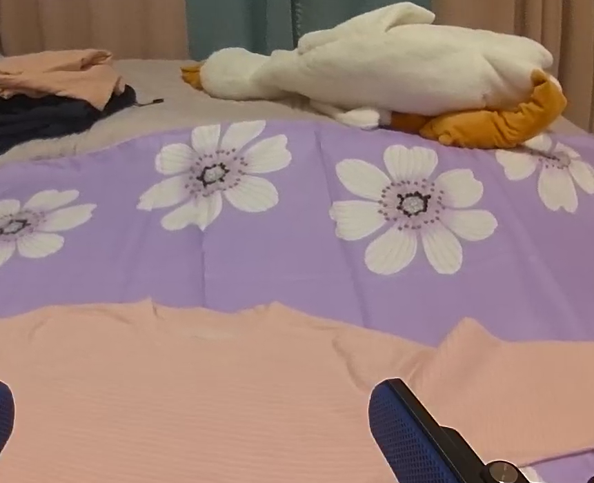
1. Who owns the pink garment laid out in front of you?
Can't tell from the photo.
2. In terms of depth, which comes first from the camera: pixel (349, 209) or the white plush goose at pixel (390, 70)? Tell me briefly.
Pixel (349, 209) is nearer the lens.
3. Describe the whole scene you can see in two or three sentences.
A pink garment is laid out in front of my gripper on purple fabric with a printed design. Behind it, a white stuffed bird with orange feet lies on its side, and a pile of pink and dark clothing sits to the left. Curtains hang in the background.
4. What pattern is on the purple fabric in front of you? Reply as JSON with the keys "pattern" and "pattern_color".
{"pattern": "flowers", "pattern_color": "white"}
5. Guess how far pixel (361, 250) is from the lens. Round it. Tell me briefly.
Roughly 20 in.
